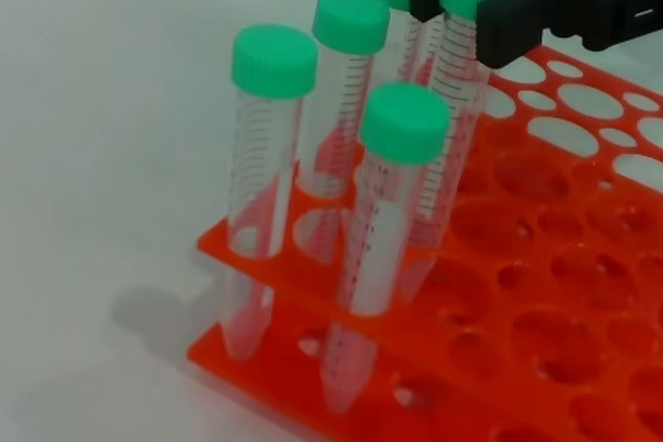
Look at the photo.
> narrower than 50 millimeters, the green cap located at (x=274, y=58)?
yes
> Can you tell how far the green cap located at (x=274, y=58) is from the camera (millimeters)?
222 millimeters
